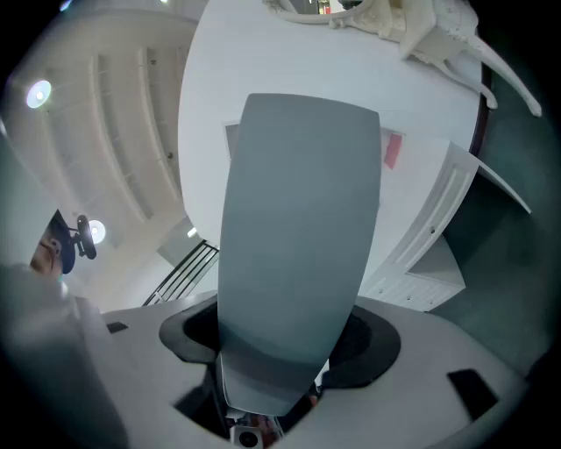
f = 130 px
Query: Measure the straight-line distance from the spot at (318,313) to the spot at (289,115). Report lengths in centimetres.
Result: roughly 11.0 centimetres
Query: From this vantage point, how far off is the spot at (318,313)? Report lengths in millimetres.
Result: roughly 64 millimetres
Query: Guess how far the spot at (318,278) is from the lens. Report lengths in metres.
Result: roughly 0.063 metres
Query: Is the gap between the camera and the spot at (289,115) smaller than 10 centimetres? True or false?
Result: true
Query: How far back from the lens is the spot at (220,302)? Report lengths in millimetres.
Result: roughly 71 millimetres
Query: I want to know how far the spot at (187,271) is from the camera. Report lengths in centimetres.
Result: roughly 281.8 centimetres
